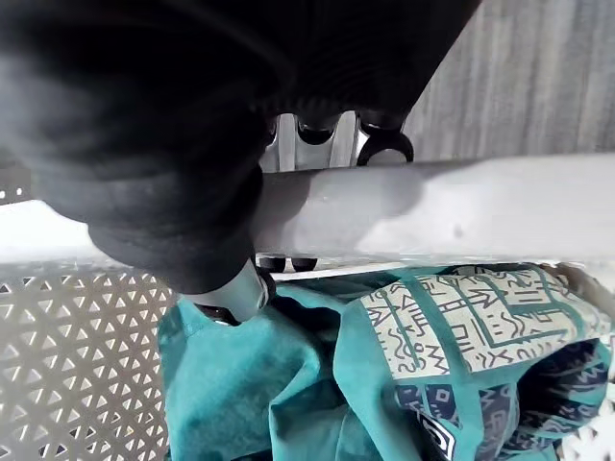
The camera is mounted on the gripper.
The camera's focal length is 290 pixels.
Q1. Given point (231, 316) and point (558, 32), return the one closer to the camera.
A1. point (231, 316)

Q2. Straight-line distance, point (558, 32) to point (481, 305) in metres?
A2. 0.651

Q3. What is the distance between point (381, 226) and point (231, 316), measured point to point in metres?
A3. 0.056

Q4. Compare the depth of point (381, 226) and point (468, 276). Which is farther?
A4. point (468, 276)

